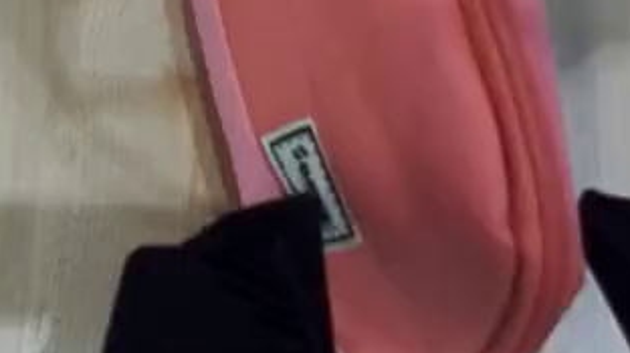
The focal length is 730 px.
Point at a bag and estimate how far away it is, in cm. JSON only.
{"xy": [370, 31], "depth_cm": 18.0}
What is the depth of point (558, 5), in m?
0.295
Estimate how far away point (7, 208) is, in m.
0.218
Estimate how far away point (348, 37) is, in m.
0.185
